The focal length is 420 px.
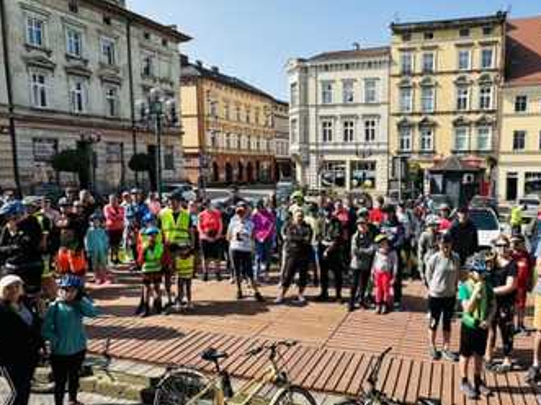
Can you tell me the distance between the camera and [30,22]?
30.5 meters

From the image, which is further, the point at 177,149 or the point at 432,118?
the point at 177,149

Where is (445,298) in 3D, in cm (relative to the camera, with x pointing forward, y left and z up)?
(559, -250, -137)

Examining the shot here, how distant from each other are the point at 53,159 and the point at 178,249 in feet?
73.6

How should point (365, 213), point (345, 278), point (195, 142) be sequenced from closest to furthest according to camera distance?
point (365, 213)
point (345, 278)
point (195, 142)

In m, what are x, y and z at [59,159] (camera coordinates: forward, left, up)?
(27.52, 11.78, 2.47)

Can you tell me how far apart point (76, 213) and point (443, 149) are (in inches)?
1246

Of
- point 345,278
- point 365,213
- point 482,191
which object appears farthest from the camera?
point 482,191

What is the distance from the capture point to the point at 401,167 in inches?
786

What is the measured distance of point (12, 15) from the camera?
2936 cm

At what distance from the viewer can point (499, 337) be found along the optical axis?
642 cm

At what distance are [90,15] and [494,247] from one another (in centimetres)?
3554

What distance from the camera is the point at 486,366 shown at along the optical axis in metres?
5.27

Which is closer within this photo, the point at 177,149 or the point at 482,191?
the point at 482,191

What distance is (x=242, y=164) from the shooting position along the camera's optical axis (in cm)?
5897

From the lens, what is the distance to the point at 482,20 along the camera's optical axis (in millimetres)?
31623

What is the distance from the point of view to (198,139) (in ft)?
166

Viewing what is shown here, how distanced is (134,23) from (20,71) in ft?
37.1

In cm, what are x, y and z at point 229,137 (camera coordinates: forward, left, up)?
(5532, 455, 808)

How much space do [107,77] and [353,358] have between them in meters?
34.4

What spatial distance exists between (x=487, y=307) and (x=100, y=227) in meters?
8.74

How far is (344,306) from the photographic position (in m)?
7.97

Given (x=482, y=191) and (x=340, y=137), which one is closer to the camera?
(x=482, y=191)
